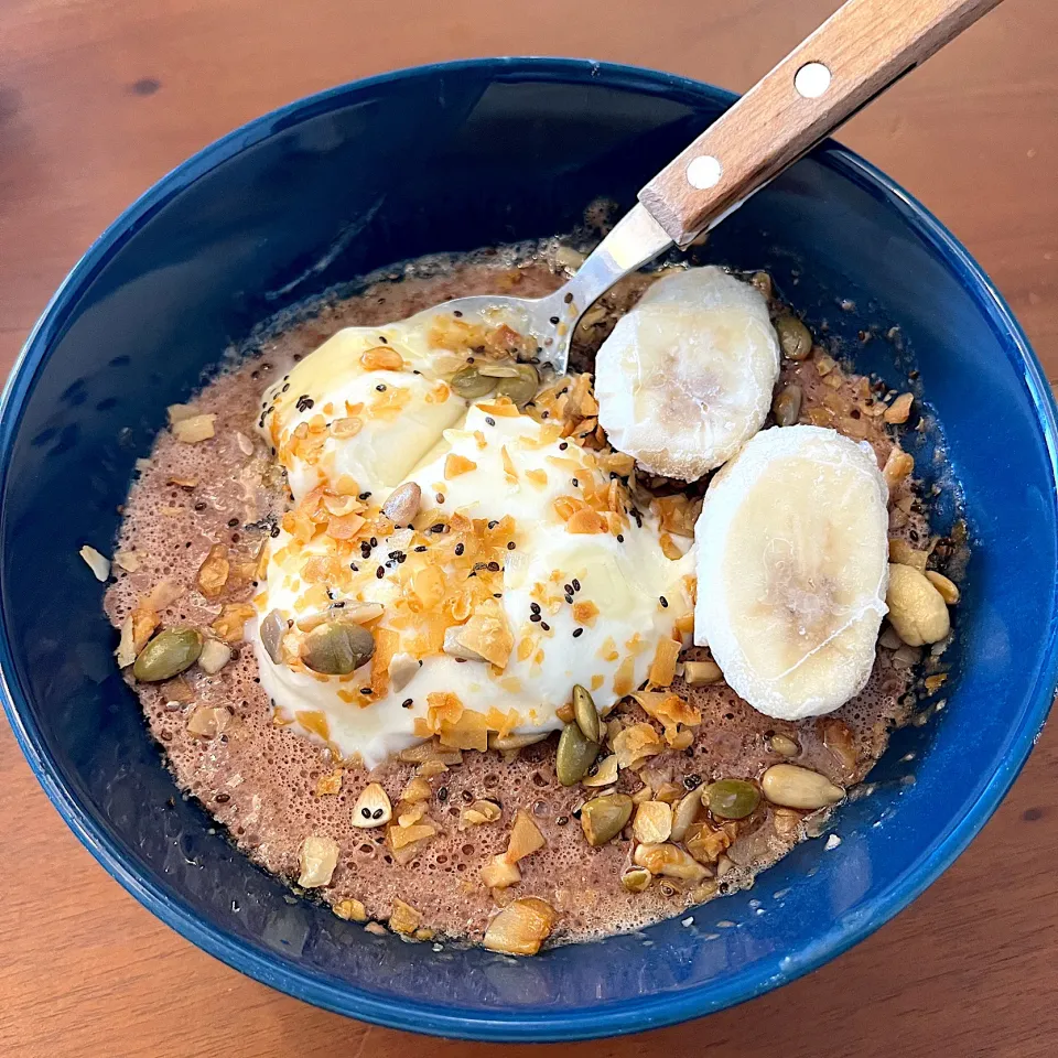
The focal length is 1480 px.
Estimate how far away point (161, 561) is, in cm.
23.4
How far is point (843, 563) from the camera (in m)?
0.214
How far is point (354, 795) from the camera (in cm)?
22.2
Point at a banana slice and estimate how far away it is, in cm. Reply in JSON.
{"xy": [794, 570], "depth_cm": 21.3}
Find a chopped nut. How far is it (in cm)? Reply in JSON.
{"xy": [916, 606], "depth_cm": 21.7}
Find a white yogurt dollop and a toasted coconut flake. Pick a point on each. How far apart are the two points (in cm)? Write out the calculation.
White yogurt dollop: pixel (455, 556), depth ≈ 21.7 cm
Toasted coconut flake: pixel (482, 639), depth ≈ 21.1 cm
Gap across the image ≈ 1.3 cm
Depth gap = 21.7 - 21.1 = 0.6 cm
Distance = √(gap across the image² + depth gap²) = √(1.3² + 0.6²) = 1.4 cm
